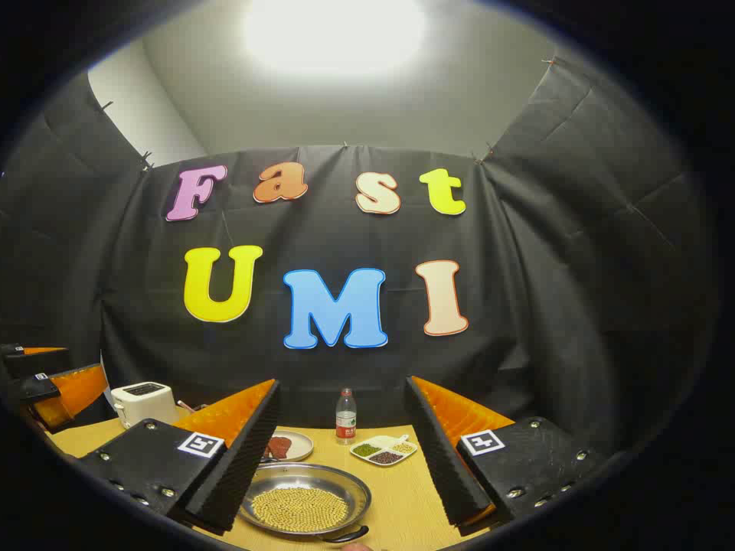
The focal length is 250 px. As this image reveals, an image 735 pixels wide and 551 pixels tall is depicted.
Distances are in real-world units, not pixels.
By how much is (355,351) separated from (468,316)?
16.73 inches

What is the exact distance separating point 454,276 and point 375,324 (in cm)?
35.1

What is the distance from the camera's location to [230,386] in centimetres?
69.2

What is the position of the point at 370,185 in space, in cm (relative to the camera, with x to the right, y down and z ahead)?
(2.3, -43.9, 99.7)

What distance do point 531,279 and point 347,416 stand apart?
77.5 centimetres

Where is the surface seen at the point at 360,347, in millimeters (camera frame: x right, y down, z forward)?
(-20, 270, 788)

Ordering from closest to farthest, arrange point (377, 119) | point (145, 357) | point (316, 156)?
1. point (145, 357)
2. point (316, 156)
3. point (377, 119)

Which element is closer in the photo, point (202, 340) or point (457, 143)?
point (202, 340)

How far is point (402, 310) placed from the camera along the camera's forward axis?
83.2 centimetres

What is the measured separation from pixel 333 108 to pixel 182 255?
7.150 ft

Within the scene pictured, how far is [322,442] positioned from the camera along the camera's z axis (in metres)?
0.593

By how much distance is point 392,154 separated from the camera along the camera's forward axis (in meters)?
1.094

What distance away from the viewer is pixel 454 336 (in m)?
0.809

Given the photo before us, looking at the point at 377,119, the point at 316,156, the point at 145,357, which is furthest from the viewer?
the point at 377,119

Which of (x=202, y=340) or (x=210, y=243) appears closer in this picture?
(x=202, y=340)

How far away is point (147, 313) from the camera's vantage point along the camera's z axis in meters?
0.676

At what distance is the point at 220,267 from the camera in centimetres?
80.3

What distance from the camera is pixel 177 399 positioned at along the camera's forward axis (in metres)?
0.623

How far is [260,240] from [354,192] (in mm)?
440

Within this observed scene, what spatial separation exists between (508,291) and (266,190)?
107.2 cm

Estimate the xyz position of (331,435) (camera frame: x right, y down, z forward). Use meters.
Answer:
(-0.103, 0.604, 0.652)

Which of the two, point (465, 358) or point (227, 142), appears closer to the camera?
point (465, 358)

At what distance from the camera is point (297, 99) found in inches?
68.15
